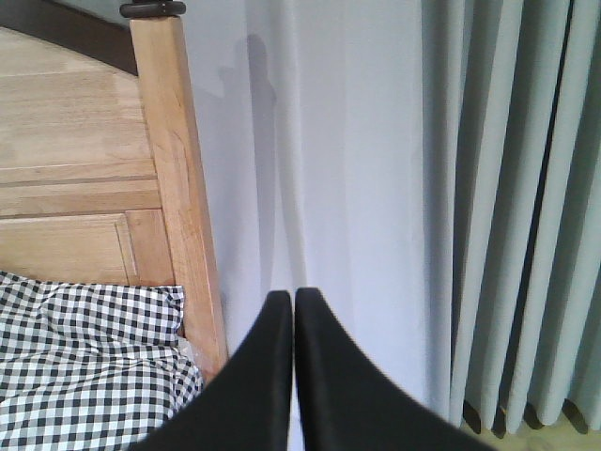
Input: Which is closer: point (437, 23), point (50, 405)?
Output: point (50, 405)
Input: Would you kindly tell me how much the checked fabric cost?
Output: I can't tell its price from the photo.
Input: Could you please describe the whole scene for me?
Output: A light wooden panel with an upright post stands on the left, with black-and-white checked fabric in front of it. Pale hanging folds that look like curtains fill the right side. Two dark gripper fingers reach up from the bottom of the view.
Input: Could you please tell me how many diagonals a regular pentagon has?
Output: Five
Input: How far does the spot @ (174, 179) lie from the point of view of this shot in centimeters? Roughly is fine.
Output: 74 centimetres
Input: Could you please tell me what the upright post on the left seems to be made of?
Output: Wood
